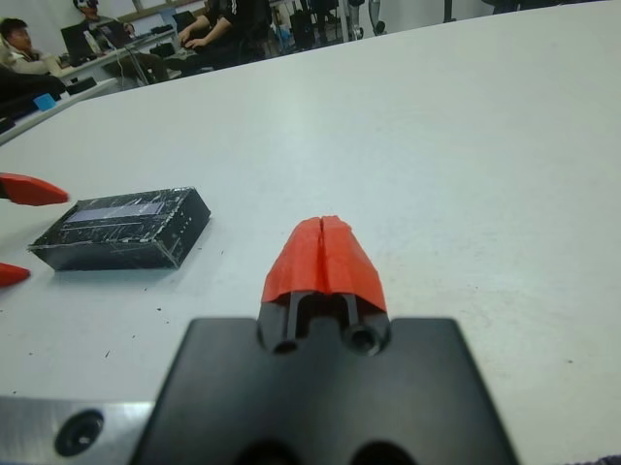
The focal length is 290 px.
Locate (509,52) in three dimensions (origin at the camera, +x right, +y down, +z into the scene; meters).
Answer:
(0.229, -0.240, 0.344)

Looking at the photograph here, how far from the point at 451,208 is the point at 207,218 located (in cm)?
16.1

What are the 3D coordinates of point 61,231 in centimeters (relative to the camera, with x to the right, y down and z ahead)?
(-17.8, -1.4, 19.7)

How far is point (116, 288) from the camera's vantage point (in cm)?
17.7

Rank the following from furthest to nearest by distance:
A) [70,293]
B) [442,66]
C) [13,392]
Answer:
1. [442,66]
2. [70,293]
3. [13,392]

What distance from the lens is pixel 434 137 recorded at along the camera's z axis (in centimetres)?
23.1

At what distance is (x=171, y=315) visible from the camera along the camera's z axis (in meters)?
0.15

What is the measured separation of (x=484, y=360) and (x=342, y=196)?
0.13 m

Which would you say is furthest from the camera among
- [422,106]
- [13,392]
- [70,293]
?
[422,106]

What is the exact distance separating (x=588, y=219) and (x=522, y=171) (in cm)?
5.0

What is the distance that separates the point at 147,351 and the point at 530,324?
16.6cm

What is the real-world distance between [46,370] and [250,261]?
11.5cm

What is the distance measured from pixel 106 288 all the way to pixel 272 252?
0.11 metres

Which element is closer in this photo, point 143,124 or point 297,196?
point 297,196

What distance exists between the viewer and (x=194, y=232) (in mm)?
193

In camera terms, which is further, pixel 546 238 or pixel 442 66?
pixel 442 66

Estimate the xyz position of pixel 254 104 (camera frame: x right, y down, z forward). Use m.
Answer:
(-0.091, -0.206, 0.405)

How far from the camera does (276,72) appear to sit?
525 mm

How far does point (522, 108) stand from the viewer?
23.5cm

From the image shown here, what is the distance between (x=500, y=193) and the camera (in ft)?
0.55

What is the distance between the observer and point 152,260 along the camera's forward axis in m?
0.17

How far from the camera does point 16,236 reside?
0.860 feet

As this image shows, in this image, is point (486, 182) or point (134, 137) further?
point (134, 137)
